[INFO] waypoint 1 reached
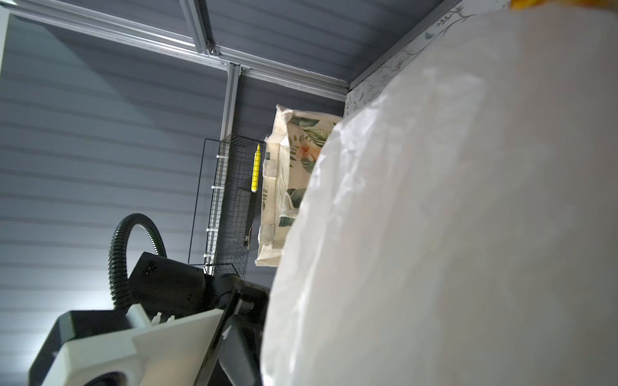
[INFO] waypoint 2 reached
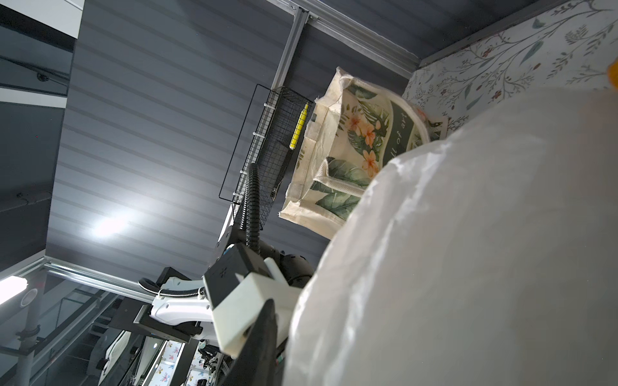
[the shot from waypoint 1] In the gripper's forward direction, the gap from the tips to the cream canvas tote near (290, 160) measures 0.238 m.
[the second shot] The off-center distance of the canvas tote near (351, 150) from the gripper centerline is 0.082 m to the right.
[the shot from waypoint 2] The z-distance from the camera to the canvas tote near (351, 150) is 0.319 m.
